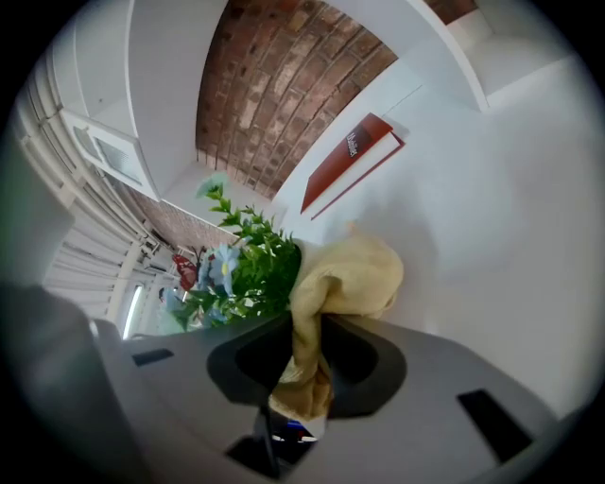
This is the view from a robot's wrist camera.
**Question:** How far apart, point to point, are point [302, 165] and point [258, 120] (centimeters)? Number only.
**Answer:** 23.9

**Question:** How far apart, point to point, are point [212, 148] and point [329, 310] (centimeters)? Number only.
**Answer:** 80.6

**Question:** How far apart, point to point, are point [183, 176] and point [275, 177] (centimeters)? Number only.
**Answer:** 42.2

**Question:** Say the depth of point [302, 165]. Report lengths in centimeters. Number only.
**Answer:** 47.7

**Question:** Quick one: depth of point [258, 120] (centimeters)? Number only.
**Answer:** 41.2

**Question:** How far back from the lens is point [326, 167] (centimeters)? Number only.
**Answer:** 33.2

